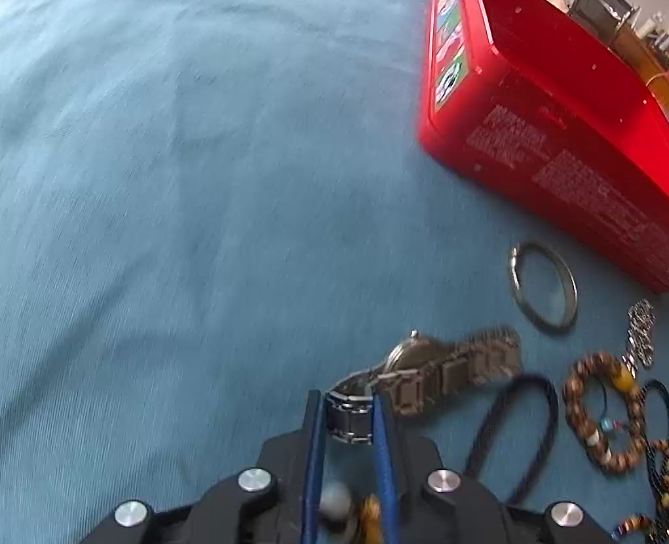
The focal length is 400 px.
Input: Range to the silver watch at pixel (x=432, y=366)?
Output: 126 mm
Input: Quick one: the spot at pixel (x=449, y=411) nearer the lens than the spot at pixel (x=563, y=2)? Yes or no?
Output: yes
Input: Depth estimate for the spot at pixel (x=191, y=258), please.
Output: 134 mm
